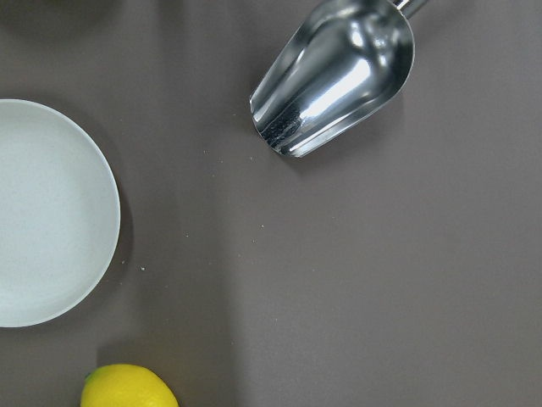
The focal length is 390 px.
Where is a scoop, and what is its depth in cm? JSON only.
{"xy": [335, 76], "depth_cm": 33.1}
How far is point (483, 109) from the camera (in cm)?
35.3
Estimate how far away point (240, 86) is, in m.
0.360
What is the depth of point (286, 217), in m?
0.361
